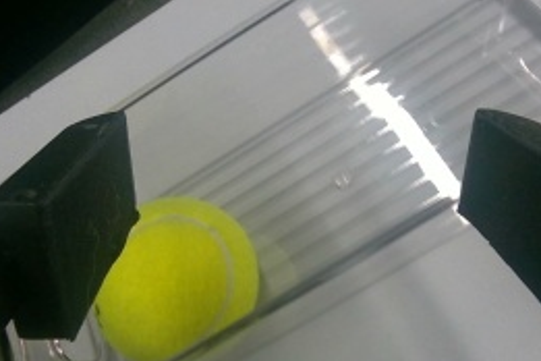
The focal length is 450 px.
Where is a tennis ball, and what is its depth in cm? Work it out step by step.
Pixel: (181, 285)
Edges: (95, 315), (244, 232)
Span in pixels = √((244 - 95)² + (315 - 232)²) = 171 px
Physical span ≈ 6.3 cm
Depth = focal length × physical span / span in pixels = 450 × 6.3 / 171 = 16.6 cm
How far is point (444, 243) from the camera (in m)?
0.194
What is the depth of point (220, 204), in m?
0.232
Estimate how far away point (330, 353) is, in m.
0.192
